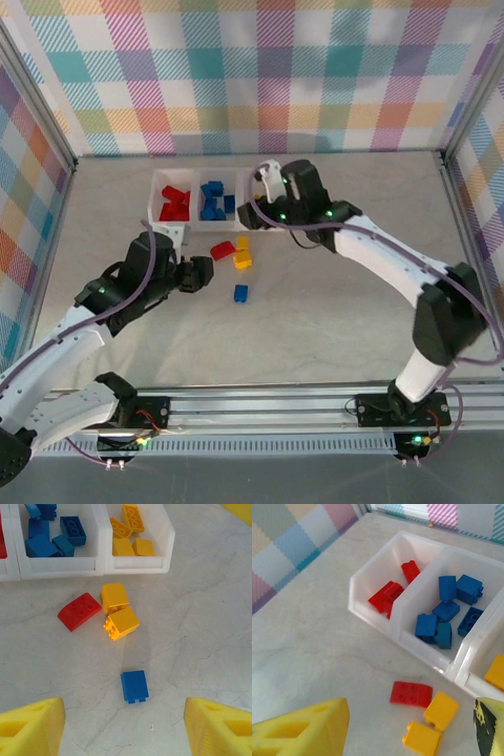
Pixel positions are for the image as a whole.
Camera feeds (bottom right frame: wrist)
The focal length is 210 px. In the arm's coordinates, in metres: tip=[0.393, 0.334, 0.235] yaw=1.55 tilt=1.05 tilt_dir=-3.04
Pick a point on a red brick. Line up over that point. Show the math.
Red brick: at (410, 693)
Spot straight below the gripper: (445, 744)
Offset right in the image: about -0.042 m
Offset up in the image: about 0.064 m
Image right, in the arm's axes = (cos(yaw), sin(yaw)) = (cos(1.55), sin(1.55)) = (0.021, 1.000)
Image up, in the arm's axes = (-sin(yaw), cos(yaw)) = (-1.000, 0.021)
Move = offset right * image right + offset up * image up = -0.042 * (0.021, 1.000) + 0.064 * (-1.000, 0.021) = (-0.065, -0.041) m
Target = tip + move = (0.393, 0.334) + (-0.065, -0.041) = (0.328, 0.293) m
Length of the move = sqrt((-0.065)^2 + (-0.041)^2) = 0.077 m
Already lined up (within 0.02 m)? 0.077 >= 0.02, so no
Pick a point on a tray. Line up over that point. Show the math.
Tray: at (358, 582)
Spot straight below the gripper: (445, 744)
Offset right in the image: about -0.126 m
Offset up in the image: about 0.256 m
Image right, in the arm's axes = (cos(yaw), sin(yaw)) = (cos(1.55), sin(1.55)) = (0.021, 1.000)
Image up, in the arm's axes = (-sin(yaw), cos(yaw)) = (-1.000, 0.021)
Move = offset right * image right + offset up * image up = -0.126 * (0.021, 1.000) + 0.256 * (-1.000, 0.021) = (-0.259, -0.121) m
Target = tip + move = (0.393, 0.334) + (-0.259, -0.121) = (0.134, 0.213) m
Length of the move = sqrt((-0.259)^2 + (-0.121)^2) = 0.286 m
Already lined up (within 0.02 m)? 0.286 >= 0.02, so no
